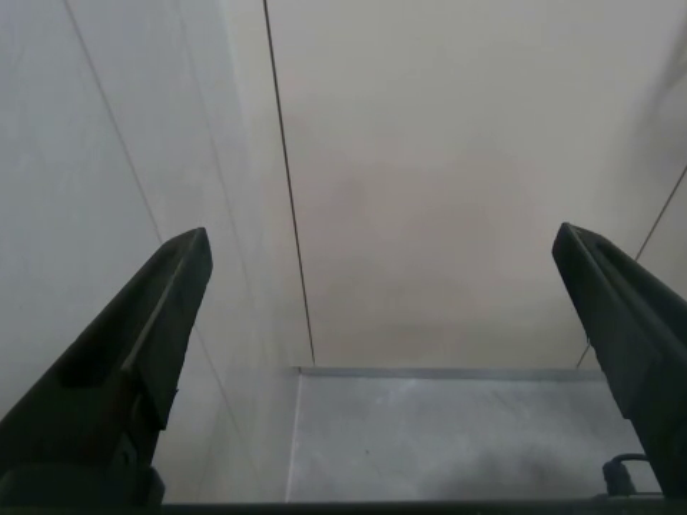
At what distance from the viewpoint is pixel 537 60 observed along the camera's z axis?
0.401 metres

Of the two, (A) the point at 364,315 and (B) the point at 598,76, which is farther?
(A) the point at 364,315

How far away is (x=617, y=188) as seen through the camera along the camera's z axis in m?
0.490

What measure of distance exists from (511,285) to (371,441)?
0.988ft

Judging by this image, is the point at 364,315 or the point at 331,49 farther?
the point at 364,315

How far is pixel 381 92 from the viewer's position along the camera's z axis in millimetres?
423

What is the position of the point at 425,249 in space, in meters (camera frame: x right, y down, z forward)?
(0.098, -0.009, 0.553)

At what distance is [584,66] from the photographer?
1.324ft

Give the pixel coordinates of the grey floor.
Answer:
[438,444]

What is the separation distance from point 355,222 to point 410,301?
0.507 feet

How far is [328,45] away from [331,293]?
1.015 ft

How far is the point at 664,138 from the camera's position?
450 mm

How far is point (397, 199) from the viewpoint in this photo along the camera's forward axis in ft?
1.653

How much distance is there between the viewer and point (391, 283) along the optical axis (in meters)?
0.596

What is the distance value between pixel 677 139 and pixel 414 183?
0.261 metres

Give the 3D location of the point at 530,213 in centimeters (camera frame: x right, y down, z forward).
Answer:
(20.8, -4.8, 51.5)

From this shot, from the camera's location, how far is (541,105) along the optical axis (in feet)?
1.404
